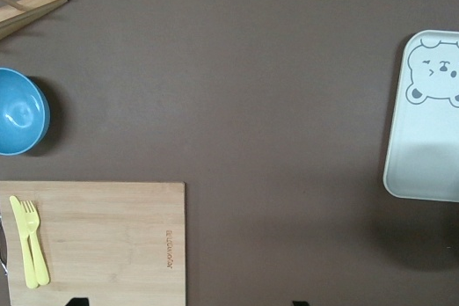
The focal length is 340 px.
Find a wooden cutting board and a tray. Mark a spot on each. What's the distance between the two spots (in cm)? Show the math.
Wooden cutting board: pixel (112, 237), depth ~ 59.9 cm
Tray: pixel (439, 151), depth ~ 56.2 cm
Gap across the image ~ 57.2 cm
Depth gap = 59.9 - 56.2 = 3.7 cm
Straight-line distance = sqrt(gap across the image**2 + depth gap**2) = sqrt(57.2**2 + 3.7**2) = 57.3 cm
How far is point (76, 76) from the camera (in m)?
0.568
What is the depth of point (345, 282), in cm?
61.0
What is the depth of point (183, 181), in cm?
59.0
